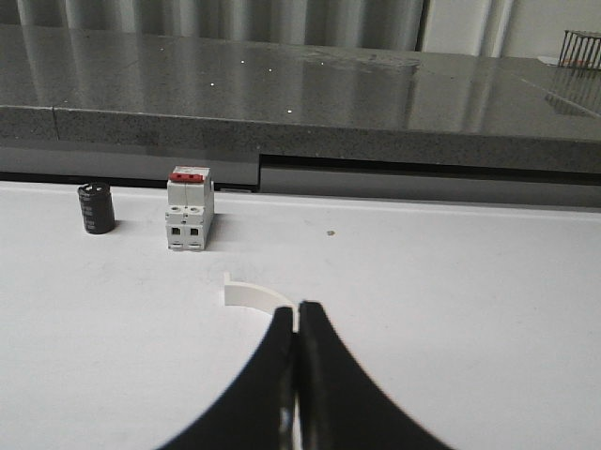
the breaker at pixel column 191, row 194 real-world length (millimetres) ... 83
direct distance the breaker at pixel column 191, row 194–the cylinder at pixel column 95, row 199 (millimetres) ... 98
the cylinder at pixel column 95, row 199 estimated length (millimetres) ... 52
